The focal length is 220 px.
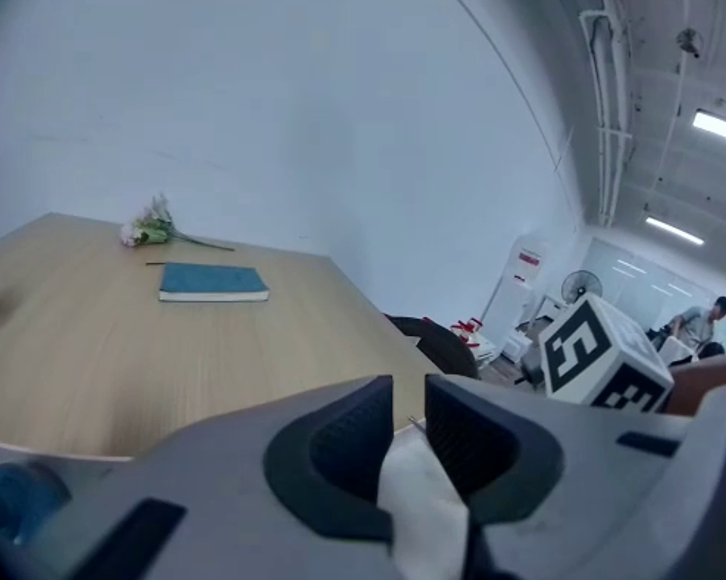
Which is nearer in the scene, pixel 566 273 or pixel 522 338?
pixel 522 338

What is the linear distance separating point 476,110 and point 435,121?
1.094 ft

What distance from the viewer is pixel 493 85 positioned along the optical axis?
2.586 feet

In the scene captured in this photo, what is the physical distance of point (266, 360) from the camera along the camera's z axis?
33.4cm

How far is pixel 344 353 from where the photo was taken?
407mm

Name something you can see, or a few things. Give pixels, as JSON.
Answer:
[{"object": "white box lid", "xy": [416, 511]}]

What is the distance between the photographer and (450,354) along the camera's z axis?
75.3 cm

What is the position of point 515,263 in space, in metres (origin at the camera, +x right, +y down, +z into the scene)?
(1.423, -0.225, 1.760)

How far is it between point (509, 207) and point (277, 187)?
1.613 metres

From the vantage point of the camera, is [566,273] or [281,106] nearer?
[281,106]

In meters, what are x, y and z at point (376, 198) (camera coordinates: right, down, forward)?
(0.050, -0.375, 0.862)

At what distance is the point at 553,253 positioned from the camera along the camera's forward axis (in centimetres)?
249.7

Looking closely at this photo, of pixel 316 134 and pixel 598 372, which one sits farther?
pixel 316 134

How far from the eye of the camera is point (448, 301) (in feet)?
4.998

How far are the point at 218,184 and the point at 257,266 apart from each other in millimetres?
290

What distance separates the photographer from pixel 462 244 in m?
1.288

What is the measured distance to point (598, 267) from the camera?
3.221m

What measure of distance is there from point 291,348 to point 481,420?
35.4cm
